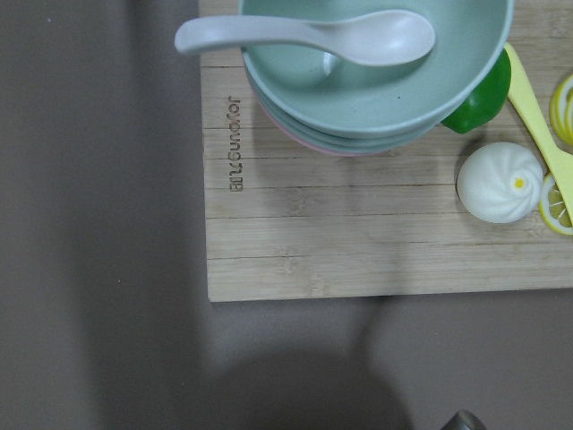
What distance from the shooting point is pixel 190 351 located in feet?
1.067

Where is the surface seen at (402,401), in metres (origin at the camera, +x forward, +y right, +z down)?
(0.335, 0.093, 0.152)

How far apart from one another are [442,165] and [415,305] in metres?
0.112

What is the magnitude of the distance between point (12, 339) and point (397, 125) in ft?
1.062

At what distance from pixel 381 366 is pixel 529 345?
12.3 cm

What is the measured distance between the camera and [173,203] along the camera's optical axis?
12.53 inches

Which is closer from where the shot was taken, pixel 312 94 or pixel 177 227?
pixel 312 94

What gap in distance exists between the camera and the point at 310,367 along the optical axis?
0.330 metres

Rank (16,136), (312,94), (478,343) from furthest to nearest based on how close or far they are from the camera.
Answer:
(478,343)
(16,136)
(312,94)

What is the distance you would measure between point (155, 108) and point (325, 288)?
0.188 metres

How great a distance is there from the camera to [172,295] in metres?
0.322

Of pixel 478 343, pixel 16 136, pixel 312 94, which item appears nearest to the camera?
pixel 312 94

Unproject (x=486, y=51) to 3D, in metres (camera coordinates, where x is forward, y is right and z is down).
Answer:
(0.196, 0.094, -0.077)

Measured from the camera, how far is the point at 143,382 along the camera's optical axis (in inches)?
12.79

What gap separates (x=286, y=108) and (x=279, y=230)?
0.413 ft

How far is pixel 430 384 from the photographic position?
1.100 ft

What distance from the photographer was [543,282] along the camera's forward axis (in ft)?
1.074

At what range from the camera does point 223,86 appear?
0.996ft

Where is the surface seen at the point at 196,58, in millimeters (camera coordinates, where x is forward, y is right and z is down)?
(314, -69, -118)

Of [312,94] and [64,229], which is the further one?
[64,229]

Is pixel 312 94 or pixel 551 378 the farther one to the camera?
pixel 551 378

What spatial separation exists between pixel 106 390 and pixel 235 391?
10.1 centimetres

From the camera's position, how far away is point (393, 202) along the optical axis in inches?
12.46
